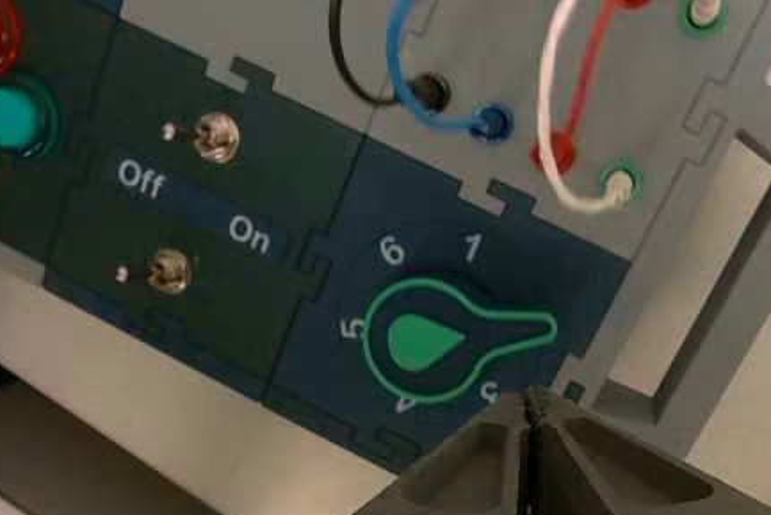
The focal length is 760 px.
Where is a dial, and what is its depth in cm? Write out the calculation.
Location: (444, 339)
Endpoints: (435, 403), (469, 298)
Apparent size = √((469 - 435)² + (403 - 298)²) = 110 px
Real size ≈ 3.9 cm
Distance from the camera = focal length × real size / apparent size = 760 × 3.9 / 110 = 26.9 cm
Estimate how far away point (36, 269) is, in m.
0.29
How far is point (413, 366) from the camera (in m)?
0.25
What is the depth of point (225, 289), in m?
0.28
